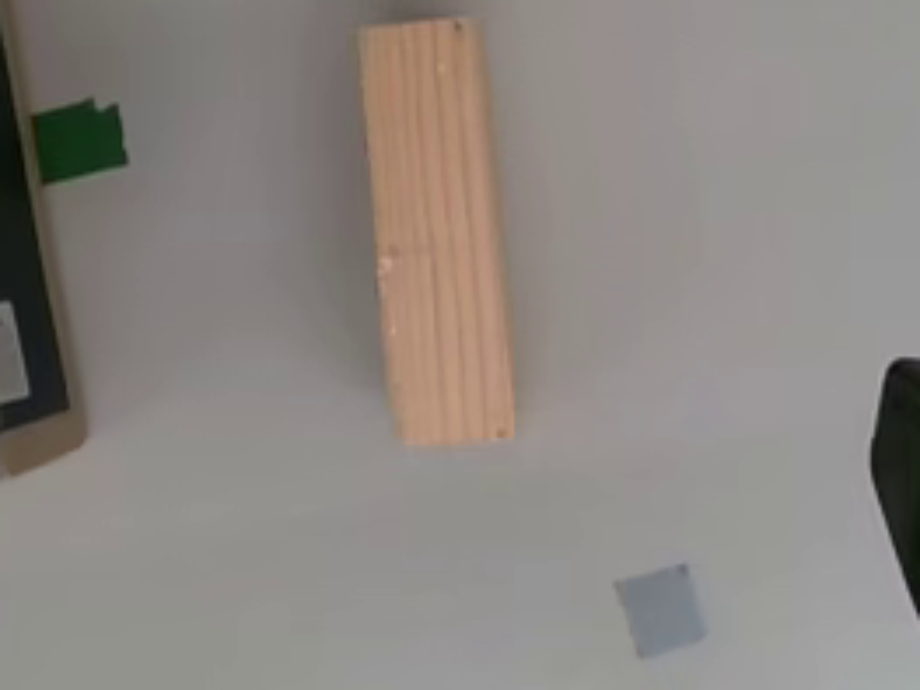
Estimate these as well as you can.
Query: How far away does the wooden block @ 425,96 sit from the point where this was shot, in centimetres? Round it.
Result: The wooden block @ 425,96 sits about 41 centimetres away.
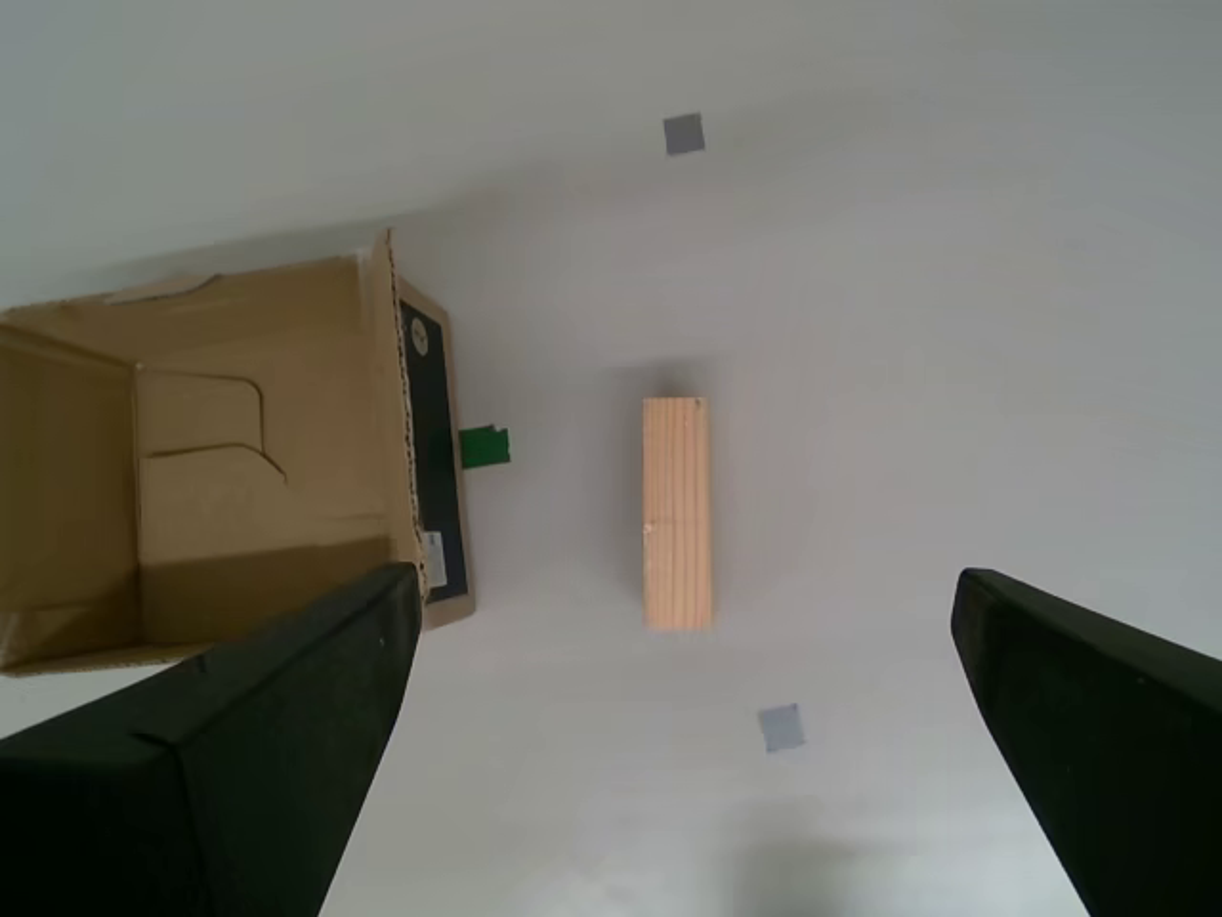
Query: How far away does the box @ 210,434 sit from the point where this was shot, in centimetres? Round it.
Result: The box @ 210,434 sits about 50 centimetres away.
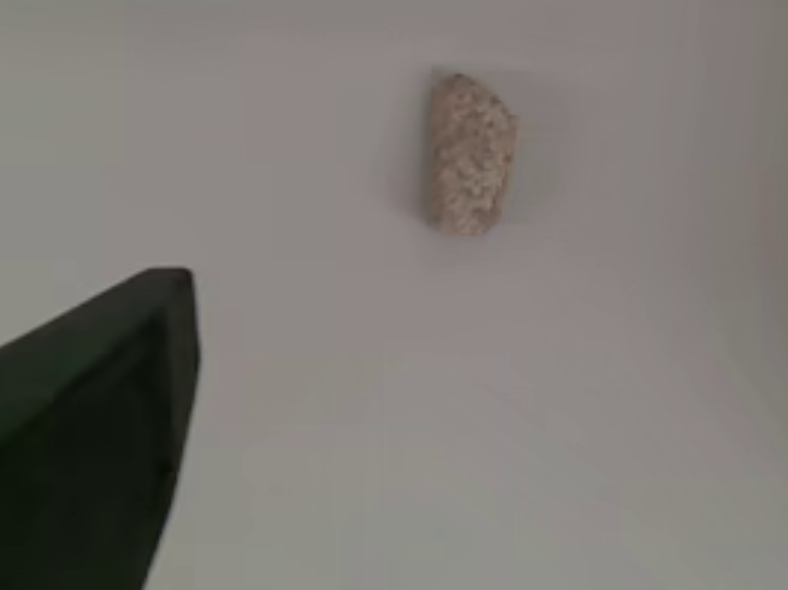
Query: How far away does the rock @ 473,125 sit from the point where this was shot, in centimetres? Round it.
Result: The rock @ 473,125 sits about 42 centimetres away.
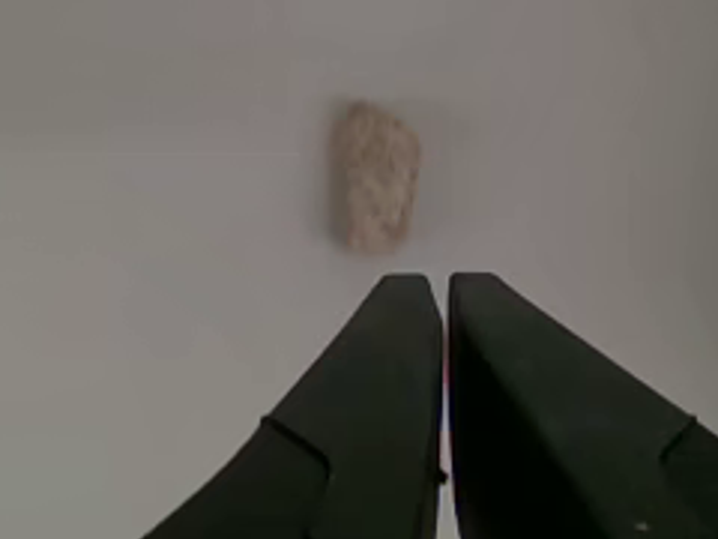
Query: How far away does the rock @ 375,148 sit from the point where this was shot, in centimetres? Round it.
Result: The rock @ 375,148 sits about 44 centimetres away.
